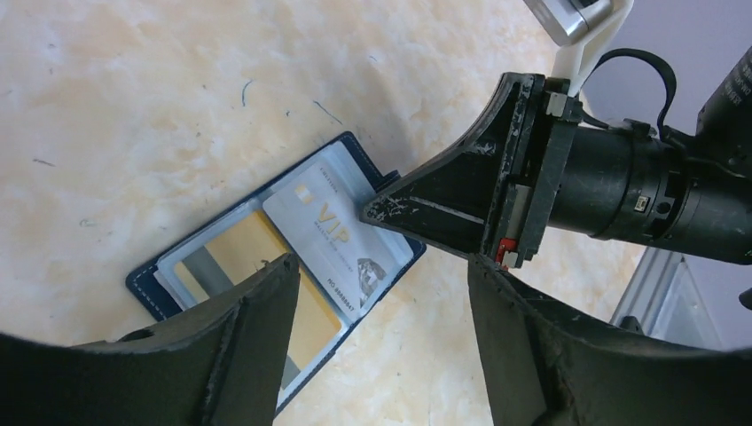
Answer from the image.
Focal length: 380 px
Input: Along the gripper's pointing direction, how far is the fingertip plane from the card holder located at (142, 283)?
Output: 0.7cm
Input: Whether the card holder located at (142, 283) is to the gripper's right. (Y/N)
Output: N
